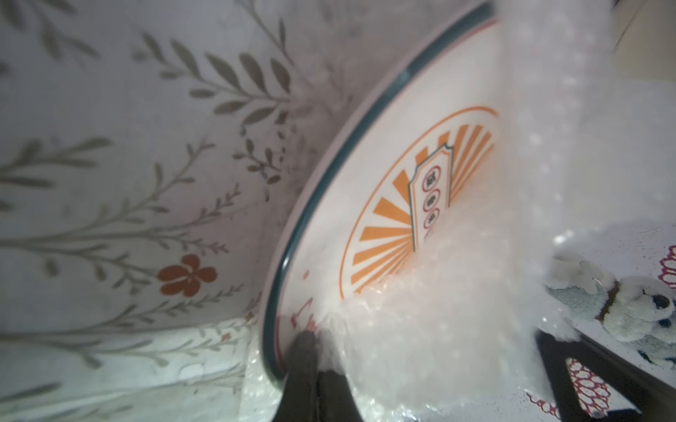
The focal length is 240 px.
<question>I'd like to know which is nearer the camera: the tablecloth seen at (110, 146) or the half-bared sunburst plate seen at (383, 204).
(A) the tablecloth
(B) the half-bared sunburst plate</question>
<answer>A</answer>
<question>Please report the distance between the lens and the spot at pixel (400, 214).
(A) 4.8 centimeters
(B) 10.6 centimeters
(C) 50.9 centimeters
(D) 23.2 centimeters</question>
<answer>B</answer>
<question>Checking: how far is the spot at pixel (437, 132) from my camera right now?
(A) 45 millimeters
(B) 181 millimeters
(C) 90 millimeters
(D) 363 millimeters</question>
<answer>C</answer>
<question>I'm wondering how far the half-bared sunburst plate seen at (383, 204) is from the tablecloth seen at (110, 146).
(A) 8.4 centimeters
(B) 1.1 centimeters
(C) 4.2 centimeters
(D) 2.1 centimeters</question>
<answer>A</answer>
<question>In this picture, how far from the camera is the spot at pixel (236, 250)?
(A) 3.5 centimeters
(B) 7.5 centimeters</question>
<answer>B</answer>
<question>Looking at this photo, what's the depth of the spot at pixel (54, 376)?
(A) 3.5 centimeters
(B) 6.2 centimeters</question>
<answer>B</answer>
